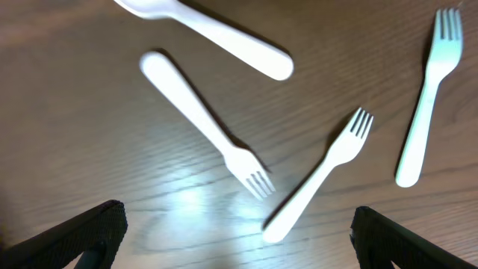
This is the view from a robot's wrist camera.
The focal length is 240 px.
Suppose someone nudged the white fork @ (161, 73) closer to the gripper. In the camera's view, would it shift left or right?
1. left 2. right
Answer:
2. right
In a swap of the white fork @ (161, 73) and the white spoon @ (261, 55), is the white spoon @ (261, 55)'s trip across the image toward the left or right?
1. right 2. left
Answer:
2. left
